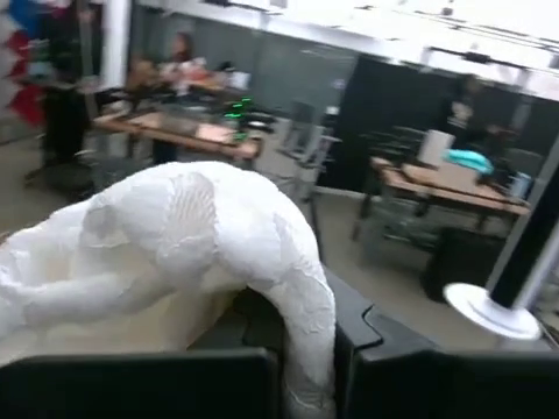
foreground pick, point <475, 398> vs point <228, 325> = Point <475, 398>.
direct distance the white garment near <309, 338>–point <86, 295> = 2.0 in.
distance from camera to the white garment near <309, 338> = 2.7 in.
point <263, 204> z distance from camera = 3.3 in.
